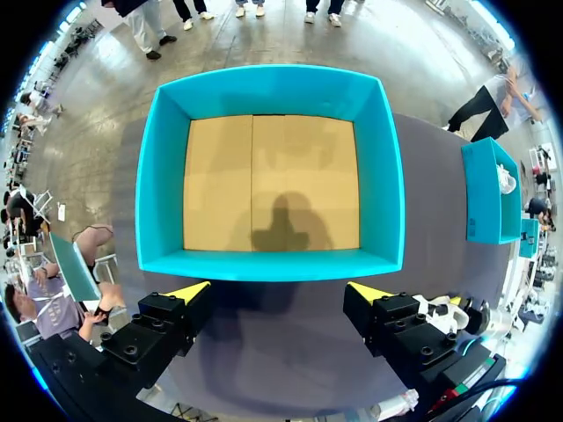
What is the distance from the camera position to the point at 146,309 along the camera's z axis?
60 millimetres

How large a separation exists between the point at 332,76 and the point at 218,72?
17.4 cm

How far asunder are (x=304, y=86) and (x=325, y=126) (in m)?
0.109

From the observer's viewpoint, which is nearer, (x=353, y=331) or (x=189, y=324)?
(x=189, y=324)

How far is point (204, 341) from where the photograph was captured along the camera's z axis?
345 millimetres

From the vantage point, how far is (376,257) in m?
0.266

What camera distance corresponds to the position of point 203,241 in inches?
13.45

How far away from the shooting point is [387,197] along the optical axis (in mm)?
242

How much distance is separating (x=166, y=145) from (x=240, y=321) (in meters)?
0.377

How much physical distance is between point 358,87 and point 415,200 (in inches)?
11.10

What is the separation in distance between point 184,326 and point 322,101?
1.199 ft

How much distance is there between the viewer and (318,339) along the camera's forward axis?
1.137 feet

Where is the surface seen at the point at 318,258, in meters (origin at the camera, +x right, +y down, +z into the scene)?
(0.061, 0.069, 0.285)

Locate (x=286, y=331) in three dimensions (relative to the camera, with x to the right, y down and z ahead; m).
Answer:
(0.014, 0.250, 0.346)

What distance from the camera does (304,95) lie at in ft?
0.907

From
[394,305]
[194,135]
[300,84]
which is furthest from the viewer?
[194,135]

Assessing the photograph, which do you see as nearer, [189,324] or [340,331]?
[189,324]

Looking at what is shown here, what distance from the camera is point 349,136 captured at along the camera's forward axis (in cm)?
34.4

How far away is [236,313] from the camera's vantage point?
34.6cm

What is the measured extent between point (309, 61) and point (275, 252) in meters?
1.539

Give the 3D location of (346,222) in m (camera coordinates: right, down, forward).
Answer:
(0.128, 0.015, 0.345)

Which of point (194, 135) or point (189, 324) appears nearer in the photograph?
point (189, 324)

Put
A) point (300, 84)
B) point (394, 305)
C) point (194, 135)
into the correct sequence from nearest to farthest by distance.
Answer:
point (394, 305)
point (300, 84)
point (194, 135)
